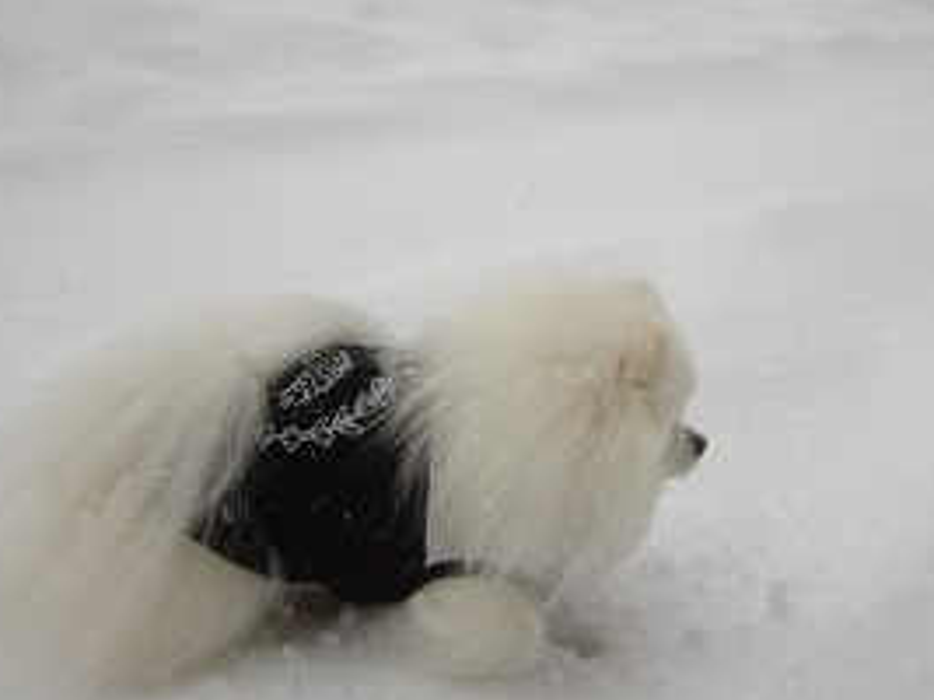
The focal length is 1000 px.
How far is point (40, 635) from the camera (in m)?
0.604
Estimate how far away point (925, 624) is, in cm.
72.4
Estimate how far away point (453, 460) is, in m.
0.637
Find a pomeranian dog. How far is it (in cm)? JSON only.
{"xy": [327, 477], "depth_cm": 63.2}
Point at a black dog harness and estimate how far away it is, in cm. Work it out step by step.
Location: (330, 484)
Opposite edges: (330, 589), (337, 344)
Span in the image = sqrt((337 - 330)^2 + (589 - 344)^2) = 245 px
Real span: about 15.6 cm
Distance from the camera = focal length * real span / span in the image = 1000 * 15.6 / 245 = 63.7 cm
